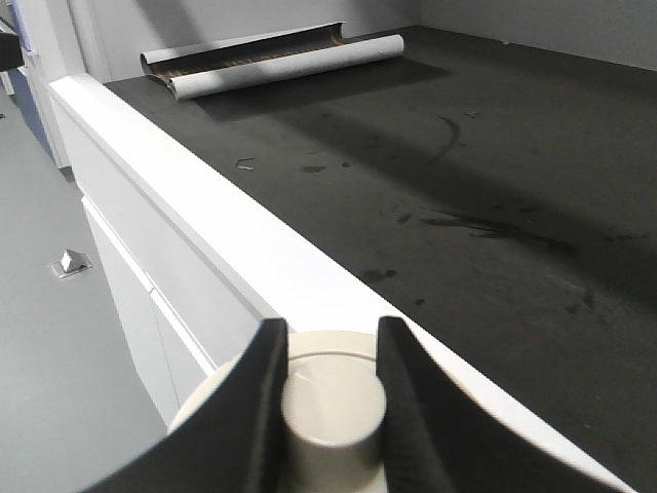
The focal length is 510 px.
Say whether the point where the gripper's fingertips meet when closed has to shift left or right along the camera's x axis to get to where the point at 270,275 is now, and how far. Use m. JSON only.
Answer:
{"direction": "left", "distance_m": 0.041}

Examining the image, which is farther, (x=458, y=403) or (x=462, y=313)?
(x=462, y=313)

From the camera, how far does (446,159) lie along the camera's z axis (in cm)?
56.5

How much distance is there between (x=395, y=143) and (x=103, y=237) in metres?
0.611

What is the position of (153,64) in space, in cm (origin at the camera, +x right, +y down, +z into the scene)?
(-29.3, -28.0, 85.7)

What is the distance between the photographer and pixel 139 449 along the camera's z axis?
1.219 m

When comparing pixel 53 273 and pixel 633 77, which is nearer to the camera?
pixel 633 77

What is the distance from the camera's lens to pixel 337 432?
3.89 inches

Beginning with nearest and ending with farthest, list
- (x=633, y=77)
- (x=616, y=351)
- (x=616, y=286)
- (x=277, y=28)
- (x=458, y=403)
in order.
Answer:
(x=458, y=403), (x=616, y=351), (x=616, y=286), (x=633, y=77), (x=277, y=28)

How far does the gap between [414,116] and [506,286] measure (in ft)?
1.200

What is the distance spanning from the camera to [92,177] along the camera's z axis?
79.9 cm

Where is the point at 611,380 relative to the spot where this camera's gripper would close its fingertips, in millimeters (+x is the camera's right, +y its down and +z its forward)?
(167, 59, 180)

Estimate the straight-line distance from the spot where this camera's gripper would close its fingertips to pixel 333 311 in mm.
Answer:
210

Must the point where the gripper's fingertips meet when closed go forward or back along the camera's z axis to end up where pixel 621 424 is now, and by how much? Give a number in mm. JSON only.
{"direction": "forward", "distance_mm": 155}

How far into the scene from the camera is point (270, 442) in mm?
90

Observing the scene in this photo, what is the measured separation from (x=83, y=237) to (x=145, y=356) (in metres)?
1.232

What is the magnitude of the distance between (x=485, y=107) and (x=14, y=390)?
142.0 cm

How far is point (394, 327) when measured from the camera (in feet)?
0.365

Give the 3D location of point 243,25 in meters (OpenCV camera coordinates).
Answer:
(-0.158, -0.388, 0.963)

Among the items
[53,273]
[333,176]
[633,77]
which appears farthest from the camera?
[53,273]

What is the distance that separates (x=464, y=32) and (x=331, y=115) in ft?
1.910

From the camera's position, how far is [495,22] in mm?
1046

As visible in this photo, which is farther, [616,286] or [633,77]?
[633,77]

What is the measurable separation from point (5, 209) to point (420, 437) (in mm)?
2590

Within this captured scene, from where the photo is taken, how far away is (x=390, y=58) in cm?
93.1

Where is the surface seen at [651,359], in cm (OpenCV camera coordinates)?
(19.9, 8.0, 31.3)

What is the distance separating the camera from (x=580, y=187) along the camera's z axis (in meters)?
0.502
